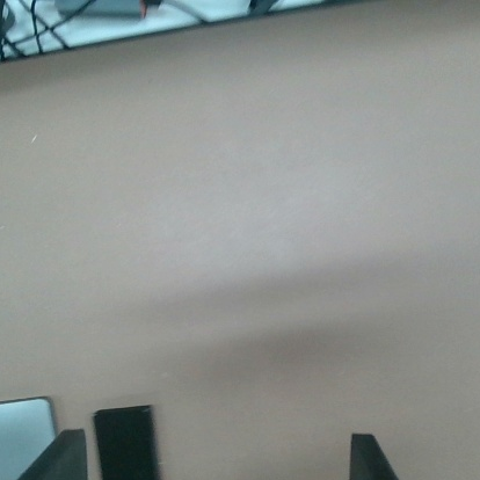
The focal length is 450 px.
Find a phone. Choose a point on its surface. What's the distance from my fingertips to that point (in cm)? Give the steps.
Where the fingertips would meet: pixel (223, 443), depth ≈ 16.4 cm
Phone: pixel (130, 470), depth ≈ 54.6 cm
Ahead = object depth − fingertip depth = 54.6 − 16.4 = 38.2 cm
Right of the fingertips ≈ -14.0 cm
Down from the fingertips ≈ 17.3 cm
Total distance = √(ahead² + right² + down²) = √(38.2² + (-14.0)² + 17.3²) = 44.2 cm
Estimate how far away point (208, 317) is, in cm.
53.6
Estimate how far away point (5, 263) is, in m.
0.54
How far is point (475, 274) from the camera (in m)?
0.52
